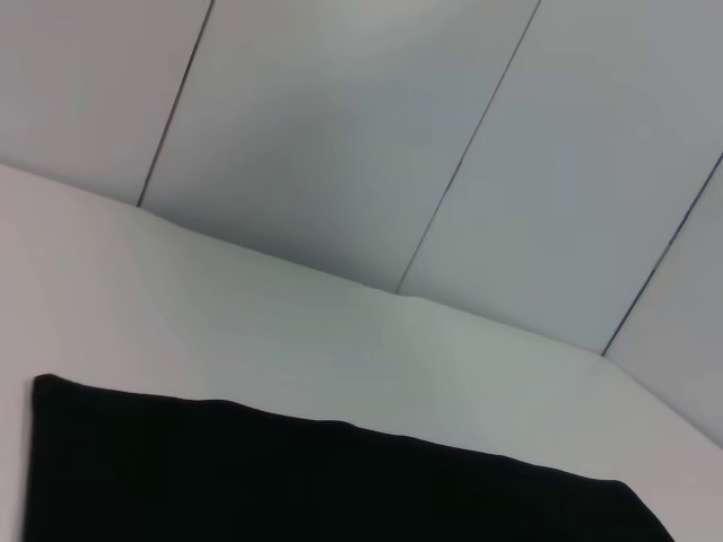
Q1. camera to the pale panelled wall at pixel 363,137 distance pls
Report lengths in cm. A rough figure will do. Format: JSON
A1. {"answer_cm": 87}

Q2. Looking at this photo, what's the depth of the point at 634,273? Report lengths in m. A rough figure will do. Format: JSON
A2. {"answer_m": 1.09}

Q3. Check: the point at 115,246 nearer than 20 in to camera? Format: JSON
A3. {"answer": false}

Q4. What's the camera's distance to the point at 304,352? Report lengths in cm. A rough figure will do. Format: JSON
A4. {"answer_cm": 63}

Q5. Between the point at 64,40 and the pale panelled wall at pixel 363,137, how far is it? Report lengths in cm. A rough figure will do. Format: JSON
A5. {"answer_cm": 35}

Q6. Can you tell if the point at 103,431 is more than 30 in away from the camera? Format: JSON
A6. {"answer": false}

